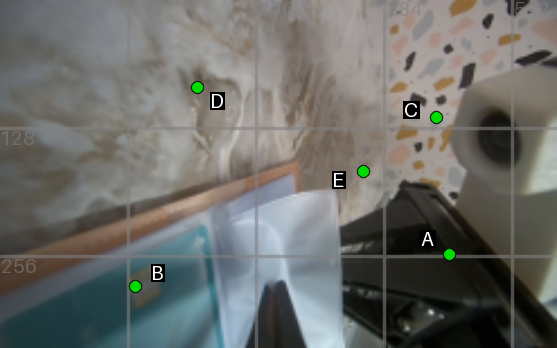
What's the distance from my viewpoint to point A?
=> 9.6 cm.
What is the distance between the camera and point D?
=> 8.8 cm.
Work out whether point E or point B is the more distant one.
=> Point E.
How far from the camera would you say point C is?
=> 53.1 cm.
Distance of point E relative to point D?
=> 31.9 cm.
